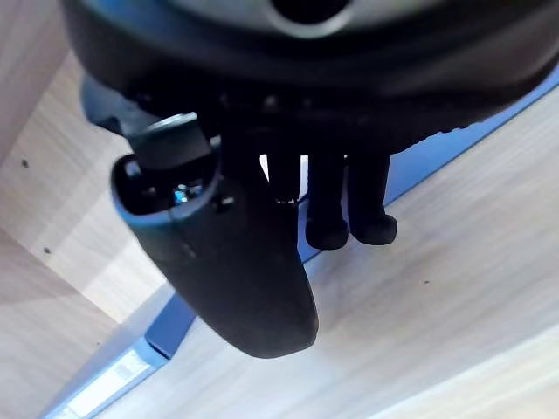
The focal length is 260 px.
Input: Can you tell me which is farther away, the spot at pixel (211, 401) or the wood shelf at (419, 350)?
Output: spot at pixel (211, 401)
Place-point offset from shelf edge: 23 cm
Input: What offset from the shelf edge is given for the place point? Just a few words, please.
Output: 23 cm
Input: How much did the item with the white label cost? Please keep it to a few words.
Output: Can't tell from the photo
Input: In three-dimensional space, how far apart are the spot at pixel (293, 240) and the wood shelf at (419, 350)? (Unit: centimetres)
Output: 5.6
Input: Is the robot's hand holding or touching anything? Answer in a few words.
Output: Not clearly; contact is hard to see
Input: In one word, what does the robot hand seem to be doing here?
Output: Reaching
